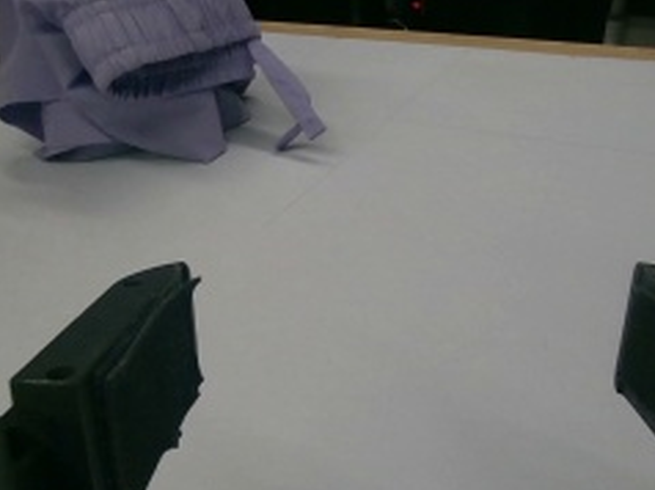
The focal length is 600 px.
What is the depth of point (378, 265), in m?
0.24
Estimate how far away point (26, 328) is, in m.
0.23
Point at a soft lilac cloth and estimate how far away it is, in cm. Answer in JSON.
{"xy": [130, 45], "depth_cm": 29.1}
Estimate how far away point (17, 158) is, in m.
0.35
